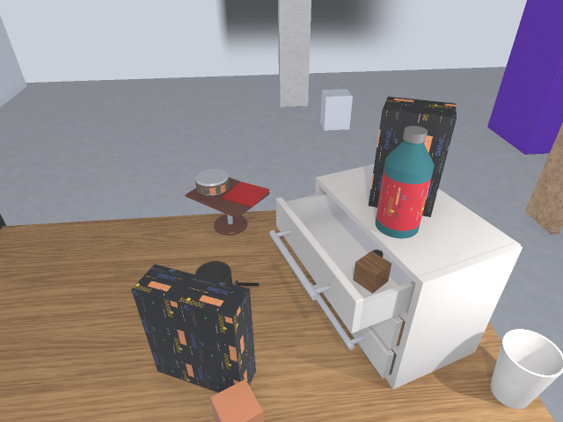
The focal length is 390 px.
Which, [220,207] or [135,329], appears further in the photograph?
[220,207]

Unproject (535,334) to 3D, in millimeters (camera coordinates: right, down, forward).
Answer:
(405, 197, 619)

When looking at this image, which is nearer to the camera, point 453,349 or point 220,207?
point 453,349

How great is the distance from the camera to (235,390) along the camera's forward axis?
1.954 feet

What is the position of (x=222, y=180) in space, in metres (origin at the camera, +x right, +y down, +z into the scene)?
(-0.148, -0.076, 0.968)

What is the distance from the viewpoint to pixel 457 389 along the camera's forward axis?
2.161 ft

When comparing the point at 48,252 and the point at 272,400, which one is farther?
the point at 48,252

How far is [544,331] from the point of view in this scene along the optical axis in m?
1.675

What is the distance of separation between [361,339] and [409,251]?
0.689 ft

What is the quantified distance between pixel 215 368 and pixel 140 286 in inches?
7.01

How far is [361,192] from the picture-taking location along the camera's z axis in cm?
70.1

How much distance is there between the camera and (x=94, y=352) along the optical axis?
2.372 feet

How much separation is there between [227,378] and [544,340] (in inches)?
19.90

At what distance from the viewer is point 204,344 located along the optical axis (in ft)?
1.920

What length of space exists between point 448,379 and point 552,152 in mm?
2032

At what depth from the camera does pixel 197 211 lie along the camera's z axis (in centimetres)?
244.0

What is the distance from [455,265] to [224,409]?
1.288 ft

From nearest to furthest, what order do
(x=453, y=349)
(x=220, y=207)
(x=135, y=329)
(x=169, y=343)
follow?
1. (x=169, y=343)
2. (x=453, y=349)
3. (x=135, y=329)
4. (x=220, y=207)

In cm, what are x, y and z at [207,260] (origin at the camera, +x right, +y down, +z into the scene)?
(-17.8, 11.9, 92.9)

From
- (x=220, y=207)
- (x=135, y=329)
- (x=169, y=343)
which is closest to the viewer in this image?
(x=169, y=343)

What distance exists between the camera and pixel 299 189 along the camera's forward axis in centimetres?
264.8

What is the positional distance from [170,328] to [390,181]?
1.300 feet

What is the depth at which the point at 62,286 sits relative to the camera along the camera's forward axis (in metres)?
0.863
